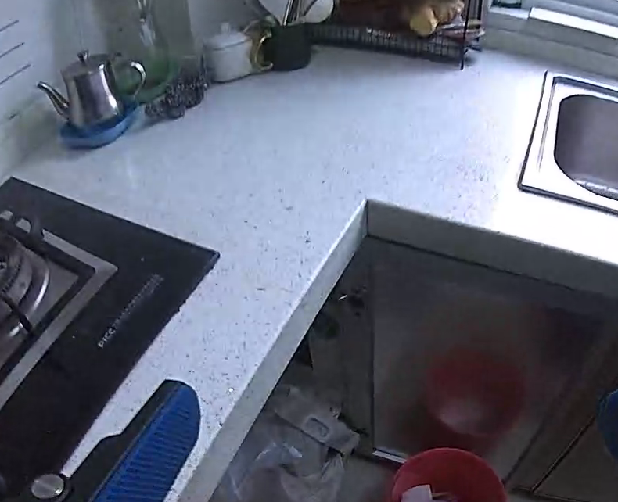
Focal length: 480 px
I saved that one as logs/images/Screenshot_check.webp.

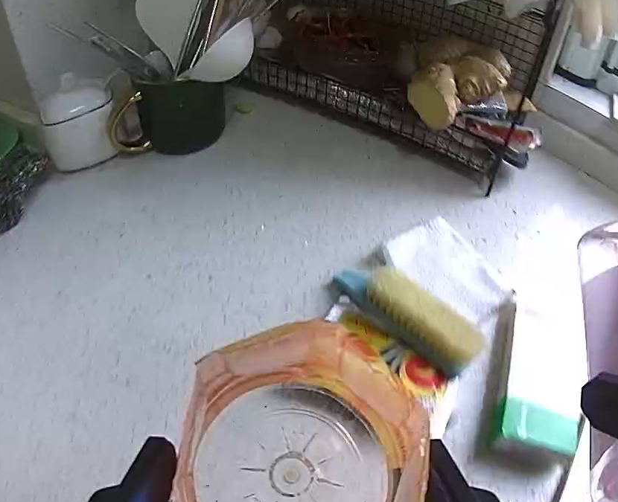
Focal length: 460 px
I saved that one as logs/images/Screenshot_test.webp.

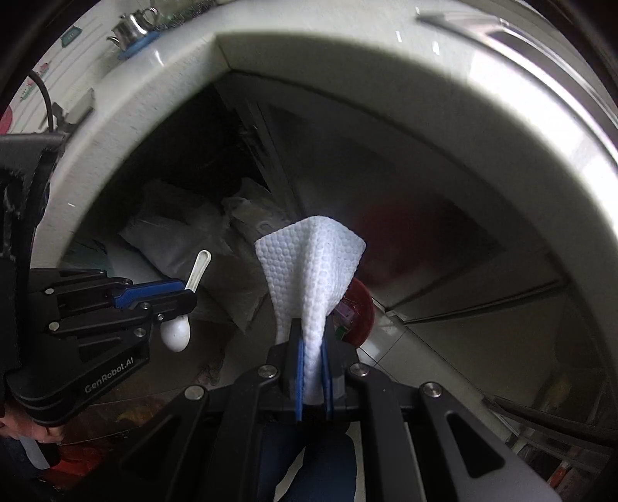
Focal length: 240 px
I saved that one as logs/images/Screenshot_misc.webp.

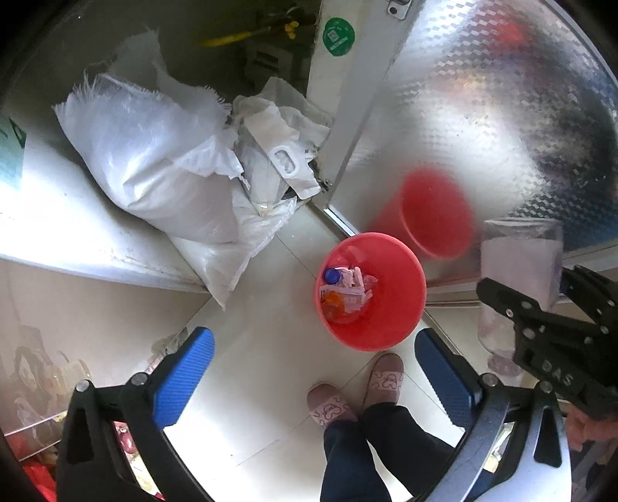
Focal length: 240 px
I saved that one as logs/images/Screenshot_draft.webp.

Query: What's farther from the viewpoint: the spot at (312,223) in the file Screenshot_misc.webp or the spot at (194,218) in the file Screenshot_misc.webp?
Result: the spot at (194,218) in the file Screenshot_misc.webp
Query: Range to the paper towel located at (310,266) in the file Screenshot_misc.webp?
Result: approximately 125mm
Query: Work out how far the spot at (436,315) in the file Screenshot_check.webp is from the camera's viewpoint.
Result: approximately 591mm
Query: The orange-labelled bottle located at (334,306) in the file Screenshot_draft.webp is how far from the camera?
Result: approximately 593mm
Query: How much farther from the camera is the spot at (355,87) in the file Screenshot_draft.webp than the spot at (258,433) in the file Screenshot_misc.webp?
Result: 170mm
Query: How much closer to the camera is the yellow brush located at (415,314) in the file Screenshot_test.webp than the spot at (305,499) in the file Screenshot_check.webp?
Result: 611mm
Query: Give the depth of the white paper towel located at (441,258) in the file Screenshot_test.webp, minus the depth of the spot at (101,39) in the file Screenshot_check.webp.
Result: -378mm
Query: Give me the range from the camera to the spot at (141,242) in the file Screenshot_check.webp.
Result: approximately 499mm
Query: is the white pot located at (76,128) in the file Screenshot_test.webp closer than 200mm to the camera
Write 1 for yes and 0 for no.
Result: 0
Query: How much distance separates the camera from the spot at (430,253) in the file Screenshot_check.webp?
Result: approximately 518mm
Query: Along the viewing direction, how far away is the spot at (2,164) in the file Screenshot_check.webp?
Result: approximately 621mm
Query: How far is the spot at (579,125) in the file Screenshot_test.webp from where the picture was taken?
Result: approximately 422mm
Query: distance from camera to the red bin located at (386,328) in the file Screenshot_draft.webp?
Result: approximately 464mm
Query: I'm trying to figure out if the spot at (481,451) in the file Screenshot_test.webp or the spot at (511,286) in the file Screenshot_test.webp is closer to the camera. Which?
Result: the spot at (481,451) in the file Screenshot_test.webp
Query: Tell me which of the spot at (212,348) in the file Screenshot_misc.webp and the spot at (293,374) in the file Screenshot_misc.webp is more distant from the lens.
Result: the spot at (212,348) in the file Screenshot_misc.webp
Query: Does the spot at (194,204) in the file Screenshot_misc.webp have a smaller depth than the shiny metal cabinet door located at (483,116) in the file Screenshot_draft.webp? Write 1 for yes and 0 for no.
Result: 0
